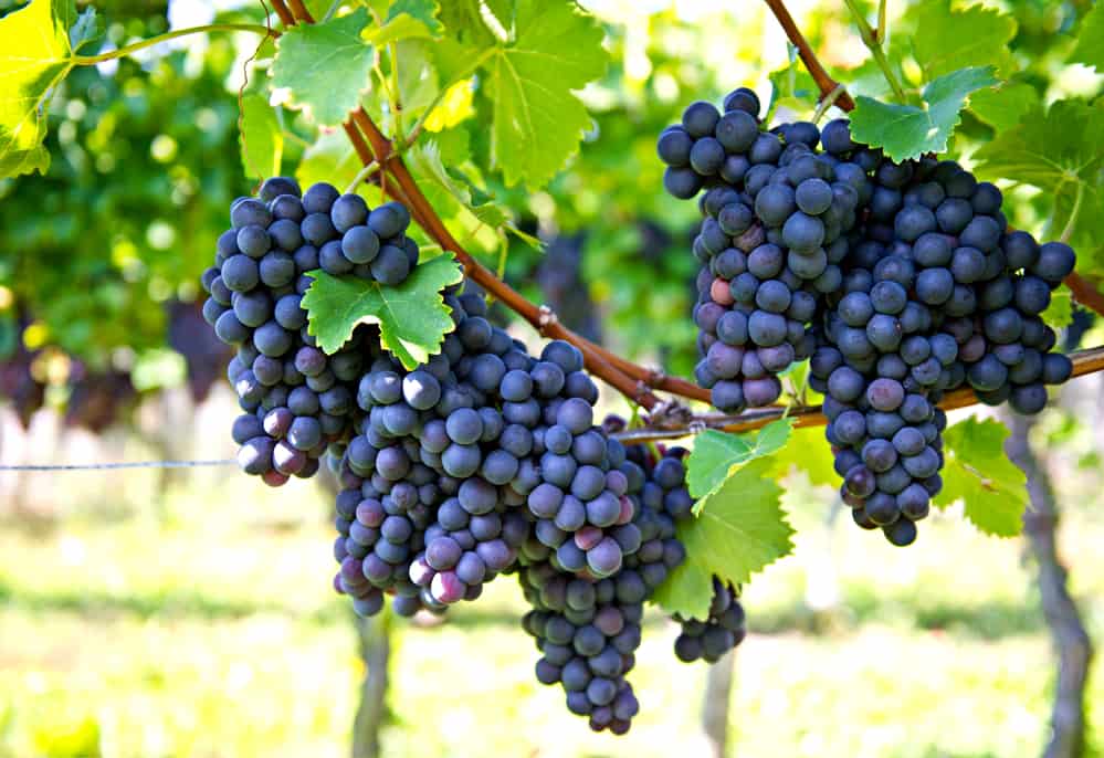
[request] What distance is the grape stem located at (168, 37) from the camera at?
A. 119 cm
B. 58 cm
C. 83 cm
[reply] B
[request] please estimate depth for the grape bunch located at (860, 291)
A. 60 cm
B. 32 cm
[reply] A
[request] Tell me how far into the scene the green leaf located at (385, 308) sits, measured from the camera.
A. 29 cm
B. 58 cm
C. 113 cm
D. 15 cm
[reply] B
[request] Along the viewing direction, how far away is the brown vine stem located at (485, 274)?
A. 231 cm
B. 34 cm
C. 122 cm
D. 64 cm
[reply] D
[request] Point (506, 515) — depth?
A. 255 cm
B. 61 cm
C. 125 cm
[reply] B
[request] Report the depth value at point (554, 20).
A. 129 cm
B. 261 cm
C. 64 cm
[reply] C
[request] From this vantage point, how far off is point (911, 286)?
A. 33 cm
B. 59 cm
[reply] B
